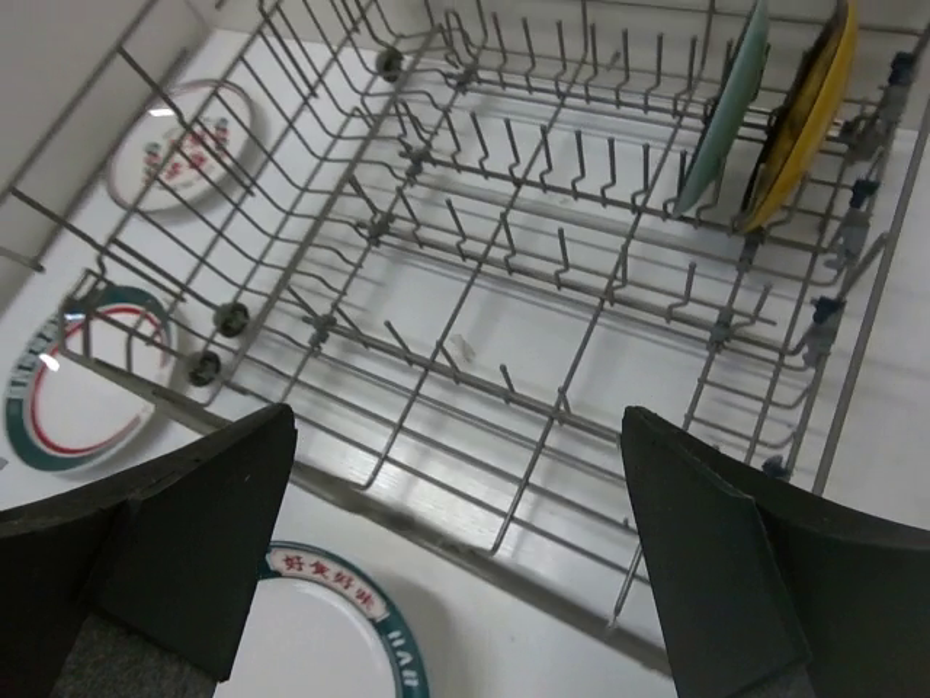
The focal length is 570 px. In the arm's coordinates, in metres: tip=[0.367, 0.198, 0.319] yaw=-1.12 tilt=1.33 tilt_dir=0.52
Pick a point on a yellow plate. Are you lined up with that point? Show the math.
Yellow plate: pixel (795, 146)
Going straight down, the gripper lands at: (574, 545)
Gap right in the image ≈ 0.158 m
Gap up in the image ≈ 0.201 m
Image right, in the arm's axes = (cos(yaw), sin(yaw)) = (cos(-1.12), sin(-1.12)) = (0.436, -0.900)
Image up, in the arm's axes = (-sin(yaw), cos(yaw)) = (0.900, 0.436)
Move = gap right · image right + gap up · image up = 0.158 · (0.436, -0.900) + 0.201 · (0.900, 0.436) = (0.250, -0.055) m
Target = tip + move = (0.367, 0.198) + (0.250, -0.055) = (0.617, 0.143) m
Distance to move = √(0.250² + (-0.055)²) = 0.256 m
Lined up (within 0.02 m)? 0.256 ≥ 0.02, so no
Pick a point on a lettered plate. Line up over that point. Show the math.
Lettered plate: pixel (324, 633)
Going straight down, the gripper lands at: (574, 545)
Gap right in the image ≈ -0.188 m
Gap up in the image ≈ -0.060 m
Image right, in the arm's axes = (cos(yaw), sin(yaw)) = (cos(-1.12), sin(-1.12)) = (0.436, -0.900)
Image up, in the arm's axes = (-sin(yaw), cos(yaw)) = (0.900, 0.436)
Move = gap right · image right + gap up · image up = -0.188 · (0.436, -0.900) + (-0.060) · (0.900, 0.436) = (-0.136, 0.143) m
Target = tip + move = (0.367, 0.198) + (-0.136, 0.143) = (0.231, 0.341) m
Distance to move = √((-0.136)² + 0.143²) = 0.197 m
Lined up to begin with (within 0.02 m)? 0.197 ≥ 0.02, so no
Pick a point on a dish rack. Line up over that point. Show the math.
Dish rack: pixel (443, 262)
Going straight down, the gripper lands at: (574, 545)
Gap right in the image ≈ -0.100 m
Gap up in the image ≈ 0.244 m
Image right, in the arm's axes = (cos(yaw), sin(yaw)) = (cos(-1.12), sin(-1.12)) = (0.436, -0.900)
Image up, in the arm's axes = (-sin(yaw), cos(yaw)) = (0.900, 0.436)
Move = gap right · image right + gap up · image up = -0.100 · (0.436, -0.900) + 0.244 · (0.900, 0.436) = (0.176, 0.196) m
Target = tip + move = (0.367, 0.198) + (0.176, 0.196) = (0.543, 0.394) m
Distance to move = √(0.176² + 0.196²) = 0.263 m
Lined up to begin with (within 0.02 m)? 0.263 ≥ 0.02, so no
